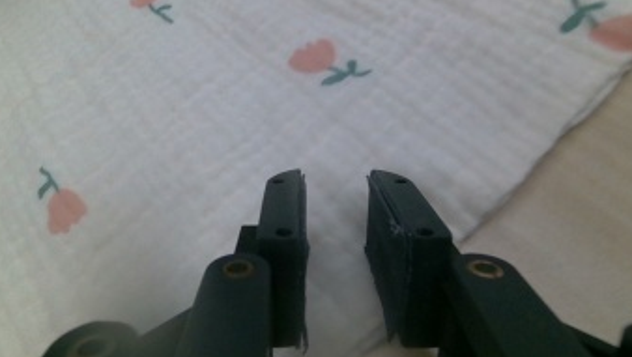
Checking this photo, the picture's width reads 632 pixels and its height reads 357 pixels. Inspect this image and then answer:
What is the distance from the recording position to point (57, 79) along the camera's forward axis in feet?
0.621

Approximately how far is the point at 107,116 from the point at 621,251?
189 mm

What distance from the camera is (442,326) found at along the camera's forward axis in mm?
72

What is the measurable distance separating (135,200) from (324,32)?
0.101 metres

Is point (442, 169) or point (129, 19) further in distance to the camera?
point (129, 19)

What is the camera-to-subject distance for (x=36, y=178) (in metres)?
0.164

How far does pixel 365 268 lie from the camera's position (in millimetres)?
119

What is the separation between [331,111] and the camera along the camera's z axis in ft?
0.499

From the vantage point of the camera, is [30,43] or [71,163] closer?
[71,163]

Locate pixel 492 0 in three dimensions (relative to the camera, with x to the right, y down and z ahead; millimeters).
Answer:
(68, -69, 159)

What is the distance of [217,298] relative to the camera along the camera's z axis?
6.1cm

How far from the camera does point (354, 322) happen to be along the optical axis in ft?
0.385

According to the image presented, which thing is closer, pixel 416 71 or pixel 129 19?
pixel 416 71

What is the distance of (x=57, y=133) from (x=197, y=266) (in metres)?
0.102

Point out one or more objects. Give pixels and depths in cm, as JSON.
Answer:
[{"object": "cloth", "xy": [186, 96], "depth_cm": 16.9}]

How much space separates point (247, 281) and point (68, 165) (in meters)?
0.137

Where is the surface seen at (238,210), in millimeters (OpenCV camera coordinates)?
(-26, 11, 137)

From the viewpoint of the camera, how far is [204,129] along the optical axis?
0.524ft
